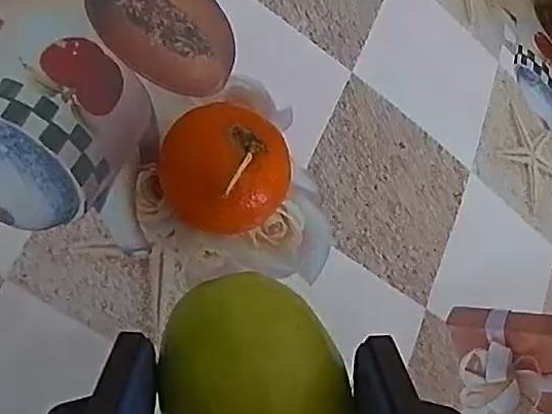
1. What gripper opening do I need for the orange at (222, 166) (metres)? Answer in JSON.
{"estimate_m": 0.035}
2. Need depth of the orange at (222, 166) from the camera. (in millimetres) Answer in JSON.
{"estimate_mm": 161}
